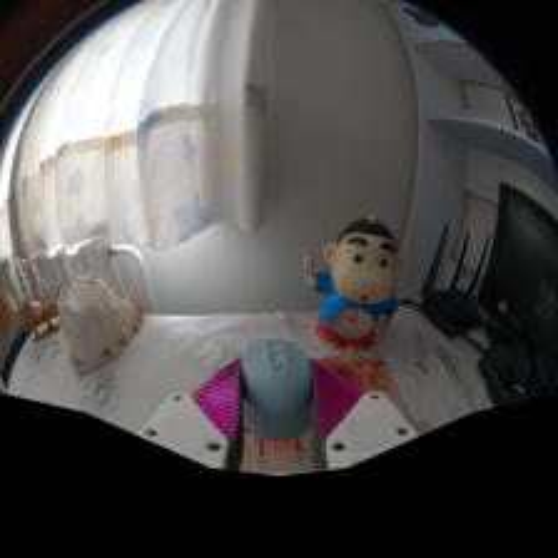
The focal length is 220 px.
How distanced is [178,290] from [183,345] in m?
0.343

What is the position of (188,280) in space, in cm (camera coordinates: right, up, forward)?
(-28.0, -0.6, 63.1)

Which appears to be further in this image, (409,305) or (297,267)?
(297,267)

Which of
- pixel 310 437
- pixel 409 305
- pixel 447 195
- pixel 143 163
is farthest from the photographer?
pixel 447 195

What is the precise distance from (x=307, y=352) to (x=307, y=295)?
346 millimetres

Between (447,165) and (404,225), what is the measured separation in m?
0.282

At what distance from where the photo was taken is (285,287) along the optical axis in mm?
670

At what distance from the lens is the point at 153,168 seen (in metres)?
0.343

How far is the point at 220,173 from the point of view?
0.477 meters

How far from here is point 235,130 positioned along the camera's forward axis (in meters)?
0.387

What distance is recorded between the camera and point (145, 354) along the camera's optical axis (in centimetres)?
31.2

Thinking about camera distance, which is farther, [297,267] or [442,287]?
[442,287]

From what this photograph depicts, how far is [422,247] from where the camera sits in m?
0.612

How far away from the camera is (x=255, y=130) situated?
1.223 feet

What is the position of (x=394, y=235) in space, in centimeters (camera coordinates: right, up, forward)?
(36.2, 13.4, 60.7)

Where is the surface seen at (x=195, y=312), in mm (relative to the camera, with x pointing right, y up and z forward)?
(-282, -116, 693)

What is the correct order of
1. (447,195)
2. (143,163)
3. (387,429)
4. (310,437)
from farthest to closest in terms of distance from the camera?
(447,195) > (143,163) > (310,437) > (387,429)

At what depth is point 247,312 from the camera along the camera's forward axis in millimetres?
706

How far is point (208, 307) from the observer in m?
0.686

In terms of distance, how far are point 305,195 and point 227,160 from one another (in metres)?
0.216

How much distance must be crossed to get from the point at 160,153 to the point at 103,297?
0.296 meters

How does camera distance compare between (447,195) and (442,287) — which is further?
(442,287)

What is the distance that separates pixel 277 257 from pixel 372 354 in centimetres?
37.6
